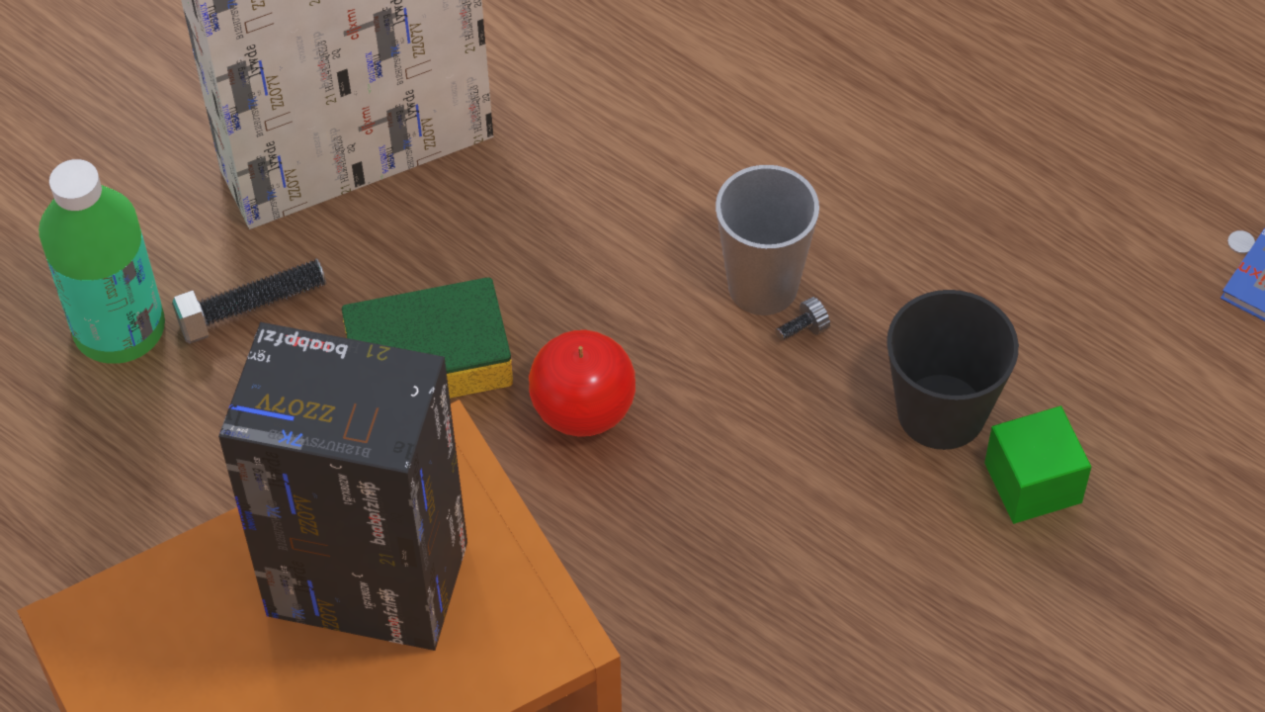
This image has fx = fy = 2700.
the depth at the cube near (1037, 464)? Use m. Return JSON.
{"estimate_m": 1.69}
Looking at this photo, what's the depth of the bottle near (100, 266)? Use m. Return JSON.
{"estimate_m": 1.70}
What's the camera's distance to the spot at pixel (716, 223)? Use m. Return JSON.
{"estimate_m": 1.85}
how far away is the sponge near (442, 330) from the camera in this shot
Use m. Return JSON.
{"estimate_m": 1.76}
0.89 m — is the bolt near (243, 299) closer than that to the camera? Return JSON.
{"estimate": false}
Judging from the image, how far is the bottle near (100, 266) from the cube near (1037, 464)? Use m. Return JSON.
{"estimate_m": 0.60}
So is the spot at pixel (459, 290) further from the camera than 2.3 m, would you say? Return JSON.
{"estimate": false}
